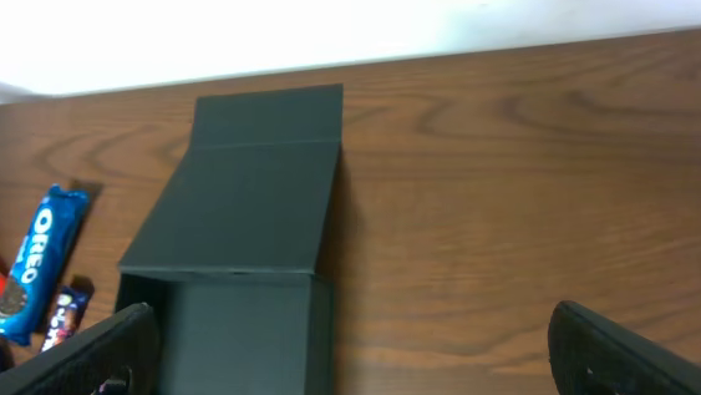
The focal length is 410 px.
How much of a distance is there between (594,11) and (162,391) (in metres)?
0.619

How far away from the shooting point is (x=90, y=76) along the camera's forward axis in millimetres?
580

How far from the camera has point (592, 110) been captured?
1.409 feet

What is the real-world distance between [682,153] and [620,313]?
0.174 m

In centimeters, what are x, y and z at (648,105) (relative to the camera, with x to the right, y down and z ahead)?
(31.2, -9.7, 41.9)

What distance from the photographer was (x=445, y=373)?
38.0 cm

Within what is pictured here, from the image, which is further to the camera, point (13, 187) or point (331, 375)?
point (13, 187)

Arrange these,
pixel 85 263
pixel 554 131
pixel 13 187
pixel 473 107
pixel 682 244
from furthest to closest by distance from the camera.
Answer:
pixel 13 187, pixel 85 263, pixel 473 107, pixel 554 131, pixel 682 244

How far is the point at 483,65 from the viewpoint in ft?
1.548

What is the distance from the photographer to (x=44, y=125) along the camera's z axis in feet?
1.910

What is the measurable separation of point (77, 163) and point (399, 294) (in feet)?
1.531

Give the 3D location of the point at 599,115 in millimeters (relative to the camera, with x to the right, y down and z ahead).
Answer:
(265, -88, 427)

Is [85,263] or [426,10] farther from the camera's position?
[85,263]

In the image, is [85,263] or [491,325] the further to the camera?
[85,263]

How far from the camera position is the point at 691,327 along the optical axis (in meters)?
0.353

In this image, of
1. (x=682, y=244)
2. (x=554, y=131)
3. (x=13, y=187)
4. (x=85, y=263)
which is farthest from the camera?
(x=13, y=187)

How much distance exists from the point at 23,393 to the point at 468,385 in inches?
14.90

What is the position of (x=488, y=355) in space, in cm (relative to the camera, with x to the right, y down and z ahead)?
(12.8, 14.6, 37.8)

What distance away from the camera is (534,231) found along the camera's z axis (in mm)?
403

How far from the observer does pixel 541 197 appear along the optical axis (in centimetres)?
41.2

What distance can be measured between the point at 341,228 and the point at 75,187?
0.373 m

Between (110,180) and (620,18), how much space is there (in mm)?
648

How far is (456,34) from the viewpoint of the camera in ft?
1.564
